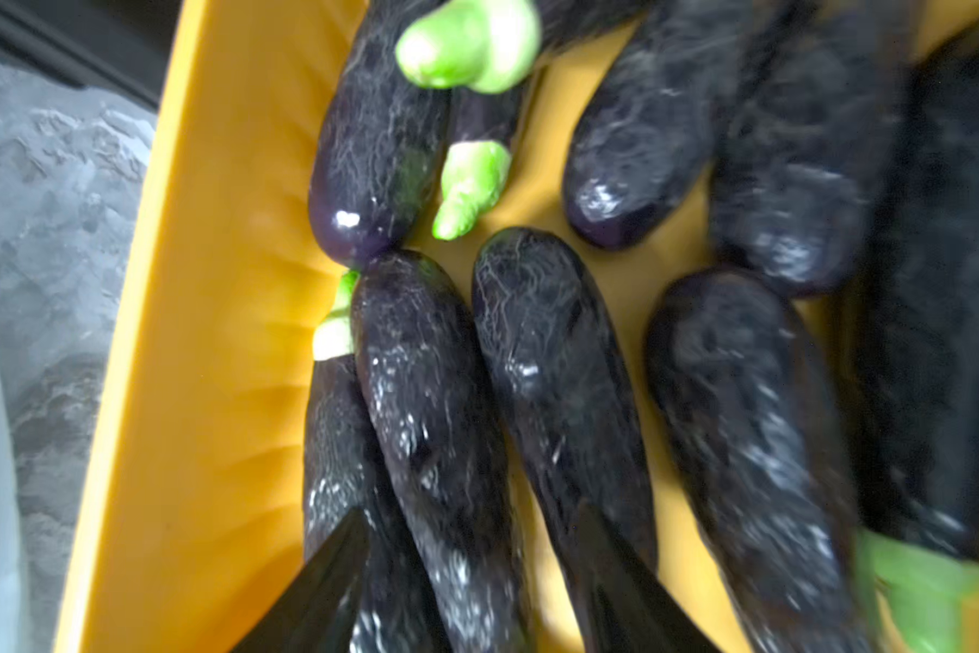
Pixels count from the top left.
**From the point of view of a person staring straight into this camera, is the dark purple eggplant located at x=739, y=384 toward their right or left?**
Left.

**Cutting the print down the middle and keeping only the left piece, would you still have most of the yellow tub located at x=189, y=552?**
Yes.

